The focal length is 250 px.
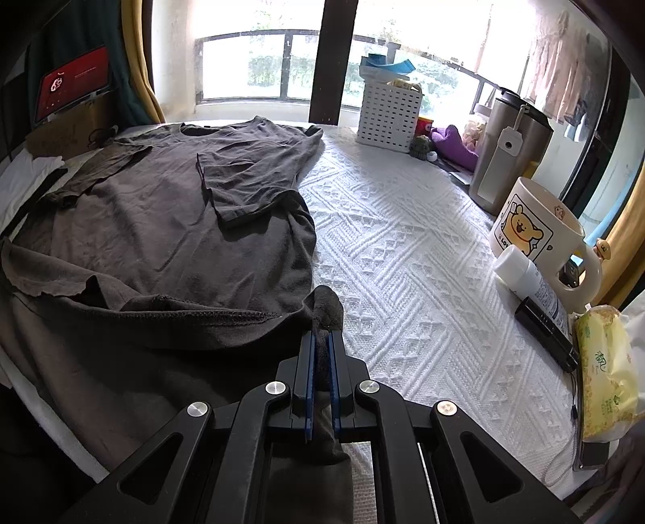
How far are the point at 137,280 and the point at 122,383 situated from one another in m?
0.078

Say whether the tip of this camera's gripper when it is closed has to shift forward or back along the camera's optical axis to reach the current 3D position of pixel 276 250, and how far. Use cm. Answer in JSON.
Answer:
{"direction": "forward", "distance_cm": 4.2}

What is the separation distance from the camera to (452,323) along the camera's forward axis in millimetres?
154

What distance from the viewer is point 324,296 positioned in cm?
14.1

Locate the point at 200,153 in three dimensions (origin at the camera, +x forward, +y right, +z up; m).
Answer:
(0.296, -0.172, 0.176)

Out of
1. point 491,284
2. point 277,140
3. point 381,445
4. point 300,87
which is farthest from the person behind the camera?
point 300,87

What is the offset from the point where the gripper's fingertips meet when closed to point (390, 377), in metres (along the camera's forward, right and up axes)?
(0.000, 0.039, -0.022)

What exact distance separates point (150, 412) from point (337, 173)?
0.973 ft

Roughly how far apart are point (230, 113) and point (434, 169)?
1.901 metres

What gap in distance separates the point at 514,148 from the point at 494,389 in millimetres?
251

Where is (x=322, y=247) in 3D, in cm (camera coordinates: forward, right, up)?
(19.4, 0.2, 2.2)

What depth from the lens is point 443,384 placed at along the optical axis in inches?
4.95

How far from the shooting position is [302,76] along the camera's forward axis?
1.440 metres

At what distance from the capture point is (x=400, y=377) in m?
0.130

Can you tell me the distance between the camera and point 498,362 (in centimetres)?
13.4

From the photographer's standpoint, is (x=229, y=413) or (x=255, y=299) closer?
(x=229, y=413)

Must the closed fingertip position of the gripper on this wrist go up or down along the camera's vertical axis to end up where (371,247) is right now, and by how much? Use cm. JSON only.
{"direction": "up", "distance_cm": 5.9}

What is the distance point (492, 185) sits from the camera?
23.4cm

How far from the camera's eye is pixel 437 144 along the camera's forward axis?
346mm

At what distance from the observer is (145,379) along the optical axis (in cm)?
11.0

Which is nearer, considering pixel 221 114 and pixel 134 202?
pixel 134 202

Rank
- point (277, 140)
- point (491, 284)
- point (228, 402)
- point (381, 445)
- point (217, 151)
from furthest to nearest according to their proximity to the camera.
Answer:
1. point (277, 140)
2. point (217, 151)
3. point (491, 284)
4. point (228, 402)
5. point (381, 445)

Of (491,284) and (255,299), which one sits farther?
(491,284)

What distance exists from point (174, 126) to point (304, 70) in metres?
1.619

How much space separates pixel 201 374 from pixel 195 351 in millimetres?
13

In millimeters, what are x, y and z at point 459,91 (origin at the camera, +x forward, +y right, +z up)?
(1306, 1099, 1449)

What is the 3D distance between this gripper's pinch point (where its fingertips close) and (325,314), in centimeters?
1.6
